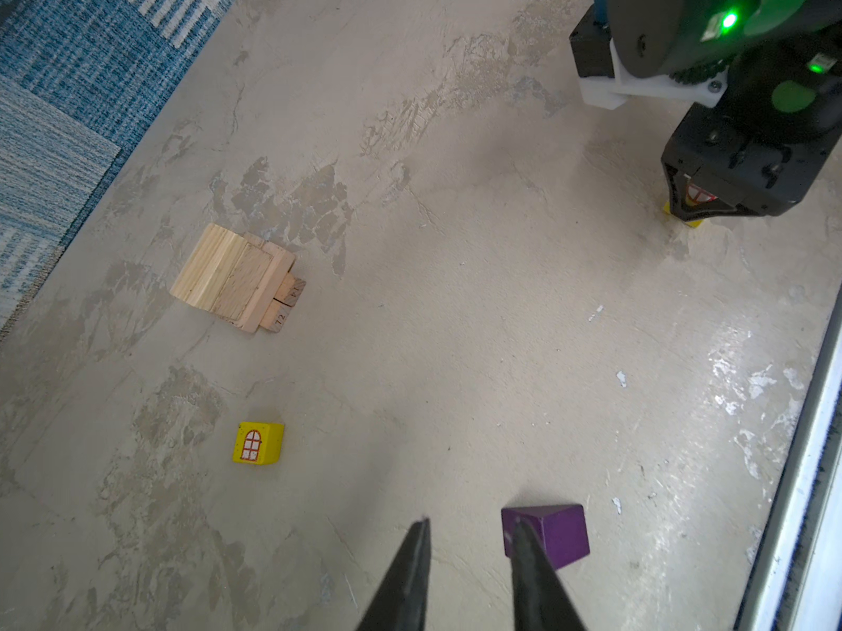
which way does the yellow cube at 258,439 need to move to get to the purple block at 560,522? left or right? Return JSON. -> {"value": "right"}
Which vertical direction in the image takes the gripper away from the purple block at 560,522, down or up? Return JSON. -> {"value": "up"}
